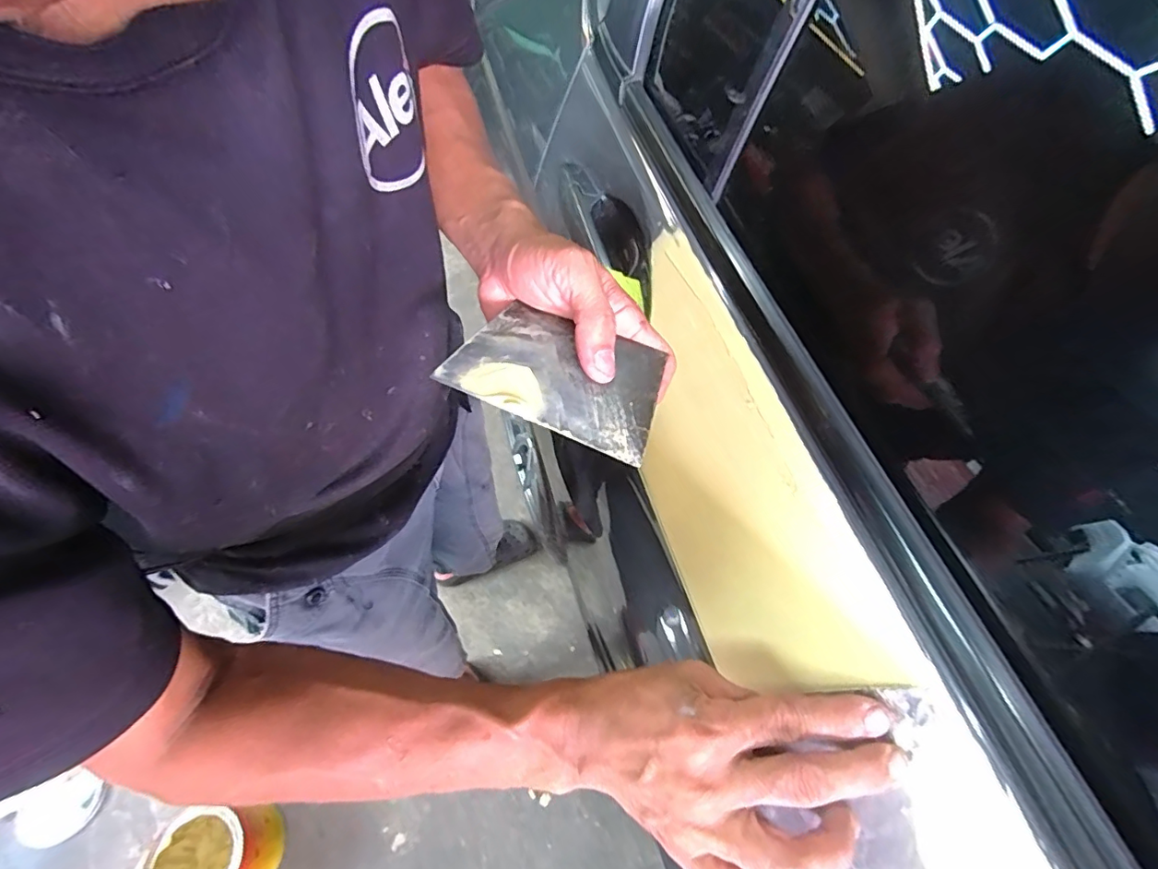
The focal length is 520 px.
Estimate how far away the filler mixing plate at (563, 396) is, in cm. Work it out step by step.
Opposite edges: (434, 370), (642, 461)
Actual span ~ 13.0 cm
Span in pixels = sqrt((642 - 434)**2 + (461 - 370)**2) = 227 px
Distance = focal length * actual span / span in pixels = 520 * 13.0 / 227 = 29.8 cm
